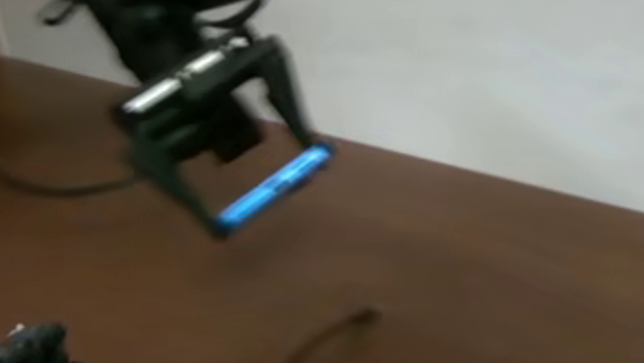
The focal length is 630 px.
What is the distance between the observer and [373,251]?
0.557 m

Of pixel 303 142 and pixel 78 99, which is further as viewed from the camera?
pixel 78 99

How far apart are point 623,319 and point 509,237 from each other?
0.129m

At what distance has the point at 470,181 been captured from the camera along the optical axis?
66.6cm

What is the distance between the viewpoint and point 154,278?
530 mm

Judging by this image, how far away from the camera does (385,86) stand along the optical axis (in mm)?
706

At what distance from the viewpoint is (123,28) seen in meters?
0.407

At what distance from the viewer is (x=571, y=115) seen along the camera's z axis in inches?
23.66

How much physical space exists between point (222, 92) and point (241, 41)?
0.113 feet

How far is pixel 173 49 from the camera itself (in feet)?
1.331

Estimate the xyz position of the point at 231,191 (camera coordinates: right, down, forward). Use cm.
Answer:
(-9.0, 0.8, 65.7)

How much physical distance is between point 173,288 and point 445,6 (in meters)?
0.374

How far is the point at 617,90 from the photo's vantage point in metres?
0.566

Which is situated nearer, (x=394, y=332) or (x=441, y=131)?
(x=394, y=332)

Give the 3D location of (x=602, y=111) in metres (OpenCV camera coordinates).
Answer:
(0.271, -0.067, 0.582)

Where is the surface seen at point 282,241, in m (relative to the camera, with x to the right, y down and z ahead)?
(-0.034, 0.052, 0.574)

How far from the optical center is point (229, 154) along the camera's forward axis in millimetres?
502

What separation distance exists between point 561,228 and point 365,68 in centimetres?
27.8

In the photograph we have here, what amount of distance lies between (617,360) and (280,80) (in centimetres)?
30.0

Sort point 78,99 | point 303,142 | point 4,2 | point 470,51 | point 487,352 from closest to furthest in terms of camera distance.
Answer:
point 303,142, point 487,352, point 470,51, point 78,99, point 4,2

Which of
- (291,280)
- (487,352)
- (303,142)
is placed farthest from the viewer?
(291,280)

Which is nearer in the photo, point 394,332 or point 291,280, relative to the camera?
point 394,332

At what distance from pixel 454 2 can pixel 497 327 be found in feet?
1.076
